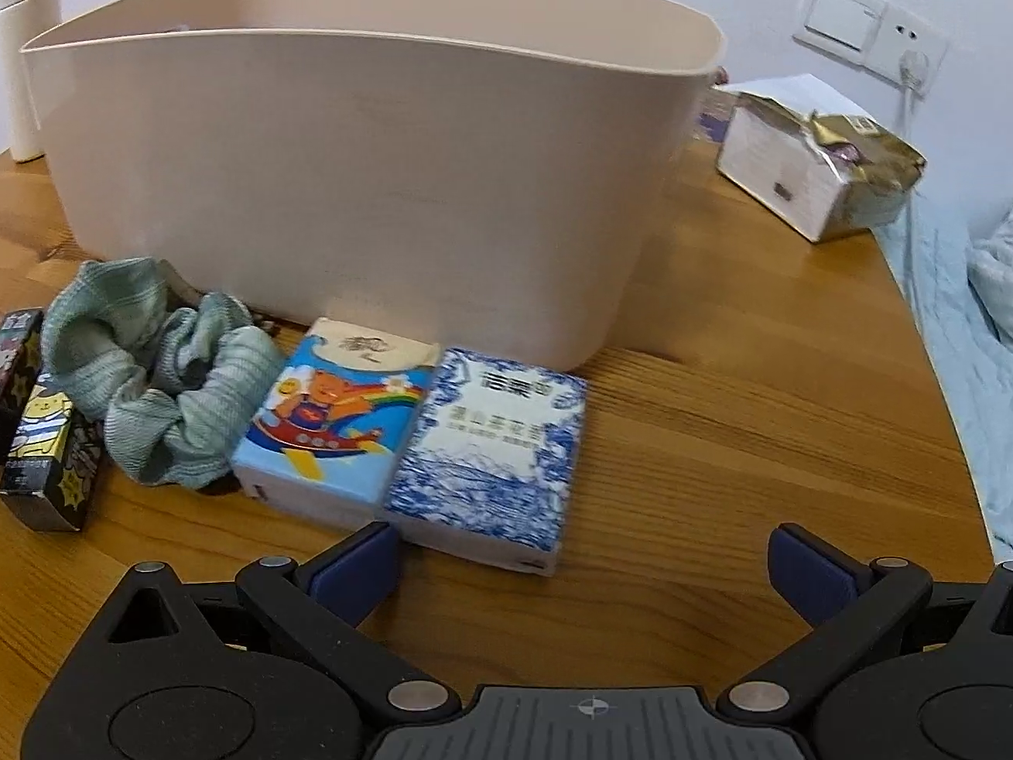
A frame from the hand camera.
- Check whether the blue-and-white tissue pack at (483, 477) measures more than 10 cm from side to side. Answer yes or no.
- no
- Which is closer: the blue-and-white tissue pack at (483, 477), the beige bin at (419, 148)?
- the beige bin
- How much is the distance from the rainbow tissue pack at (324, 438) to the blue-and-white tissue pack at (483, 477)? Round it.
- 5 cm
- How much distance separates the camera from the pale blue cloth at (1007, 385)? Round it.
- 42 cm
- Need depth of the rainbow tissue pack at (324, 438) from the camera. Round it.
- 15 cm
